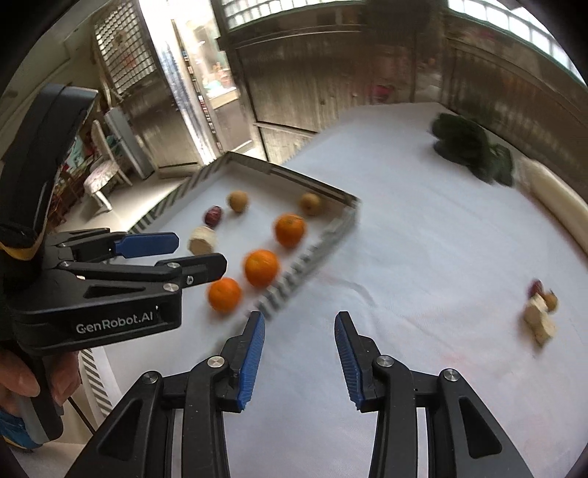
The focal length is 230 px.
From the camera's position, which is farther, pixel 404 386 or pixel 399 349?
pixel 399 349

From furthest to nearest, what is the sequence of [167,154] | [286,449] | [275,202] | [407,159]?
[167,154] → [407,159] → [275,202] → [286,449]

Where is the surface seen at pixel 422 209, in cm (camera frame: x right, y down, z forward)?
(14.9, -6.1, 23.2)

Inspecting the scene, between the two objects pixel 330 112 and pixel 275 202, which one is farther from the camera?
pixel 330 112

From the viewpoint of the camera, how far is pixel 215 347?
18.3 centimetres

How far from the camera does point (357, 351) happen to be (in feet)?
0.28

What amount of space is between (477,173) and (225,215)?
0.38m

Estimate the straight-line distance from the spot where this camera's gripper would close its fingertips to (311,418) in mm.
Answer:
84

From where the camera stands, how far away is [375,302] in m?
0.18

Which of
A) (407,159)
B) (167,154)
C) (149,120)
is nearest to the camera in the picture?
(407,159)

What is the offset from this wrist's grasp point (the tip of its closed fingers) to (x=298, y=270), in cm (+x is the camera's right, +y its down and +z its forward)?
(0.1, -2.9, 5.3)

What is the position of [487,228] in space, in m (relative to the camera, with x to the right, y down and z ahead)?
(0.234, -0.040, 0.202)

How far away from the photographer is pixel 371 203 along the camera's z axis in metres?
0.25

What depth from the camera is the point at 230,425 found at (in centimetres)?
14.4

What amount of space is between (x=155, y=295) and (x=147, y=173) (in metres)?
2.83

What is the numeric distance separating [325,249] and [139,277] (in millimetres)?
152

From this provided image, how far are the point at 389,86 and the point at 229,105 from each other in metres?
1.62

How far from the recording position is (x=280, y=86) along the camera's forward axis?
0.69m

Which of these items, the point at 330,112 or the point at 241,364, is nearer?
the point at 241,364

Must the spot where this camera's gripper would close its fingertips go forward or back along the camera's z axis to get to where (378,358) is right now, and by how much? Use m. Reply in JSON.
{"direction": "back", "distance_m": 0.053}

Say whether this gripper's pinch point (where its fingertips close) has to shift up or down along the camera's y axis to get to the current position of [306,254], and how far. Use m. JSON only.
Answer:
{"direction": "up", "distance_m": 0.042}

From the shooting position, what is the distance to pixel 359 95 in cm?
52.6

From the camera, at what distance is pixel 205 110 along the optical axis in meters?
1.41

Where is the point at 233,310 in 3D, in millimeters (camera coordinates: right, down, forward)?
(-57, 46, 200)

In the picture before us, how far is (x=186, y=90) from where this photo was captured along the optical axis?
3.903ft

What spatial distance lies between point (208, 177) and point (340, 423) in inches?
13.47

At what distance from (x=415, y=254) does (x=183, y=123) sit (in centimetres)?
187.2
